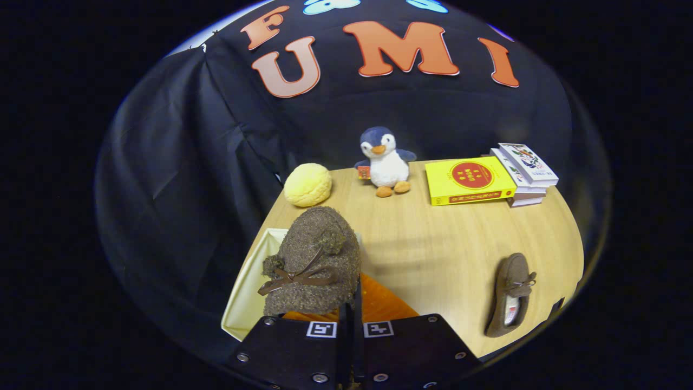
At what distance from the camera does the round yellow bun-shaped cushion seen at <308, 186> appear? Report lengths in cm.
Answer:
53.4 cm
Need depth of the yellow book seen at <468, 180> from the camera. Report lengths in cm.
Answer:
43.9 cm
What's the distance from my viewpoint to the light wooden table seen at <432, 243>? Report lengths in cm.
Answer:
39.1 cm
